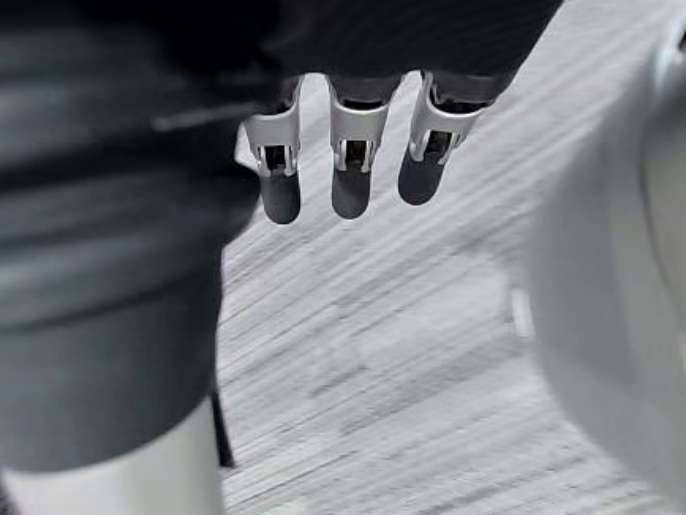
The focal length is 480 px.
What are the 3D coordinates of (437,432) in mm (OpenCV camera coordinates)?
(113, 212, 594)

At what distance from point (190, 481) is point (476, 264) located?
1.748 ft

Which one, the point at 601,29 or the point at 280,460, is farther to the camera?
the point at 280,460

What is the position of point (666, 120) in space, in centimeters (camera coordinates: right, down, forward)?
(11.7, -5.0, 17.5)

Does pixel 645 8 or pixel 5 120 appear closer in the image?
pixel 5 120

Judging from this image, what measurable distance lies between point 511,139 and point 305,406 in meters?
0.446

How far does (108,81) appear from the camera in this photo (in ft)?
0.144

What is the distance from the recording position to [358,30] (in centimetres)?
6.0

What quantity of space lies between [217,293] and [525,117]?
21.44 inches

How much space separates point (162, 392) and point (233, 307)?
0.708 m

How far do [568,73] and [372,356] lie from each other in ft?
1.328

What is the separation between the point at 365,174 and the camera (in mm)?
167

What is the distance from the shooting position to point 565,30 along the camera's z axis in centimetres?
51.5

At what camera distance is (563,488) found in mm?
528

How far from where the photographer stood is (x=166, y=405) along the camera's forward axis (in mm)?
61

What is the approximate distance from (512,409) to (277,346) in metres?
0.331

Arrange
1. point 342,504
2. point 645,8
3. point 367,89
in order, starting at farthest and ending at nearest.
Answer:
point 342,504
point 645,8
point 367,89

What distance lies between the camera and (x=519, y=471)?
0.549 meters

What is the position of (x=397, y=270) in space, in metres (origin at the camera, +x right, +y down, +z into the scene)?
(0.068, 0.017, 0.618)

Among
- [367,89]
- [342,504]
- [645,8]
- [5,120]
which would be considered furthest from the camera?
[342,504]

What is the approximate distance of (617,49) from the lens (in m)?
0.492

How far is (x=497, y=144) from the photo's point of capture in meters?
0.553

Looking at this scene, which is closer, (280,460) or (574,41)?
(574,41)
